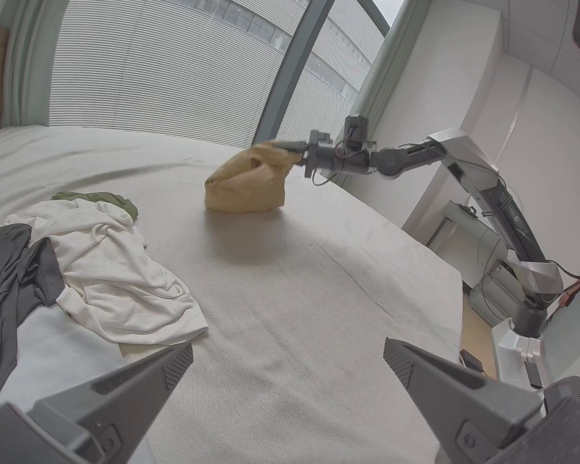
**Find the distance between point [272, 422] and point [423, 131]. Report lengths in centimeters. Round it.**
225 cm

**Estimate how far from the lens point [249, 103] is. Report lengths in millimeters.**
1267 mm

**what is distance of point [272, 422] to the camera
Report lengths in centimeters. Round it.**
16 cm

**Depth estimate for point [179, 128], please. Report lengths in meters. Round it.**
1.05 m

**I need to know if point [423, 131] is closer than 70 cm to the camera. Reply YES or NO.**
NO

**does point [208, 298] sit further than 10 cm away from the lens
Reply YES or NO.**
YES

